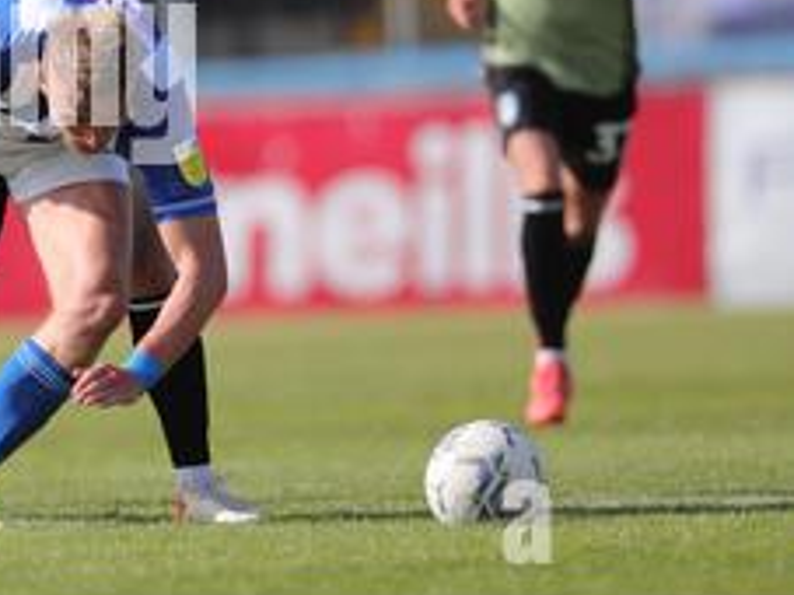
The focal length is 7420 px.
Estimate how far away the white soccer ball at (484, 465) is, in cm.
1890.6
